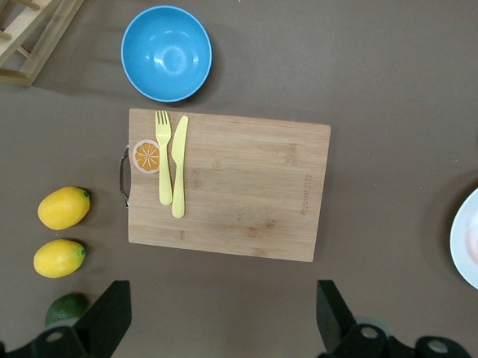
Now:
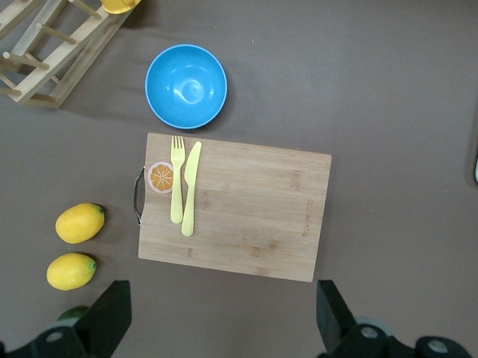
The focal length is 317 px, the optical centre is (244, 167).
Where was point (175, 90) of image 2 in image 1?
[156, 59]
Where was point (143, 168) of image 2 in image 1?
[127, 147]
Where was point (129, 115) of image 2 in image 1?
[108, 89]
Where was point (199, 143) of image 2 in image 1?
[185, 118]
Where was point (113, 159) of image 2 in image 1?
[95, 139]
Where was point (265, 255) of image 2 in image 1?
[261, 236]
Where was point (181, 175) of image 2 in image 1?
[167, 153]
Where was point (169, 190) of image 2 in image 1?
[156, 170]
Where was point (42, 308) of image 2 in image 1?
[34, 296]
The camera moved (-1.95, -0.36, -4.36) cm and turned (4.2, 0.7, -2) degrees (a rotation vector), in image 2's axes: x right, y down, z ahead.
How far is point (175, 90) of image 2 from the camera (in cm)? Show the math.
In image 1: (156, 59)
Lens distortion: small
Corrected for the turn = (156, 59) rotated by (-4.2, -0.7, 2) degrees = (157, 81)
Shift in x = 157 − 175 = -18 px
Pixels from centre = 157 − 244 = -87 px
Depth = (focal length × move right − pixels from centre × move ahead) / shift = (317 × (-1.95) − (-87) × (-4.36)) / (-18) = (-618.15 − 379.32) / (-18) = -997.47 / (-18) = 55.4 cm
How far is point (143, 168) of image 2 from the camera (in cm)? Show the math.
In image 1: (127, 147)
Lens distortion: small
Corrected for the turn = (127, 147) rotated by (-4.2, -0.7, 2) degrees = (123, 166)
Shift in x = 123 − 143 = -20 px
Pixels from centre = 123 − 244 = -121 px
Depth = (focal length × move right − pixels from centre × move ahead) / shift = (317 × (-1.95) − (-121) × (-4.36)) / (-20) = (-618.15 − 527.56) / (-20) = -1145.71 / (-20) = 57.3 cm
